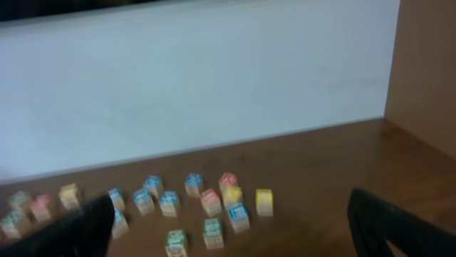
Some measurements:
Lateral shift needed to align the end effector with the wooden cube @ <209, 197>?
Options: 3.3 cm to the left | 3.3 cm to the right
=> 3.3 cm to the left
How far is the wooden cube @ <209, 197> beyond where the jaws currently end, along the gripper axis?
Options: 3.4 cm | 14.0 cm | 28.6 cm | 6.9 cm
=> 28.6 cm
